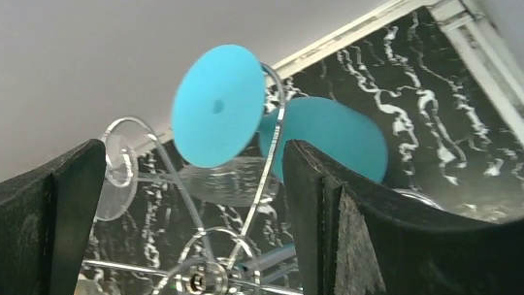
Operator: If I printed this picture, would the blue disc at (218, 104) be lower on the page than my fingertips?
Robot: no
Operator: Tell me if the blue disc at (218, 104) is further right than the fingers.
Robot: yes
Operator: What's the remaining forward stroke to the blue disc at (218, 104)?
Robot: about 0.062 m
